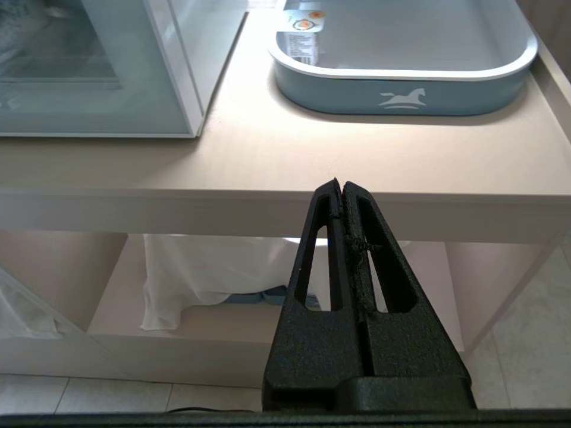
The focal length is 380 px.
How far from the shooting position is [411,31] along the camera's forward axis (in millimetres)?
603

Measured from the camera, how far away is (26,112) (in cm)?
46.9

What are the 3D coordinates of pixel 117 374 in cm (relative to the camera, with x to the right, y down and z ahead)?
(-48.4, 46.4, 114.3)

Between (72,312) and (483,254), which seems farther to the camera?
(72,312)

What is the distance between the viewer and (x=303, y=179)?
426 millimetres

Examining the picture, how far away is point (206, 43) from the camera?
0.482 metres

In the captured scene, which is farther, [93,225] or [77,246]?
[77,246]

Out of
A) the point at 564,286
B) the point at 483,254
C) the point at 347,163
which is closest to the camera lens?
the point at 347,163

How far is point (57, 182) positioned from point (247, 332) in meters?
0.517

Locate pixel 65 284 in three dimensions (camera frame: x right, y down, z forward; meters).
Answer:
(-0.447, 0.144, 0.813)

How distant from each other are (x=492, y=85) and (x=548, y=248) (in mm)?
221

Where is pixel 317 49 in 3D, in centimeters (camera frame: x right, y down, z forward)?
(4.6, -23.3, 54.3)

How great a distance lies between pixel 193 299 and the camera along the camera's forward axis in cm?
85.9

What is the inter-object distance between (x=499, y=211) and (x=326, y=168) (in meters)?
0.198

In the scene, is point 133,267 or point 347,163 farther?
point 133,267

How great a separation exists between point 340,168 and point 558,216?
0.824 ft

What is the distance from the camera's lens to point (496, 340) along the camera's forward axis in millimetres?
1155

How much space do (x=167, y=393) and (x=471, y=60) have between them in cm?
116.3

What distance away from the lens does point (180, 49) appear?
0.413 m

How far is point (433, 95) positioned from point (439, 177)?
0.364 ft

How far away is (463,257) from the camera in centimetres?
78.3

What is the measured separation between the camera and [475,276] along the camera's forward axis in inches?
28.21

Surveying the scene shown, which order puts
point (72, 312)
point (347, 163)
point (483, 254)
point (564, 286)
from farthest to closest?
point (564, 286), point (72, 312), point (483, 254), point (347, 163)
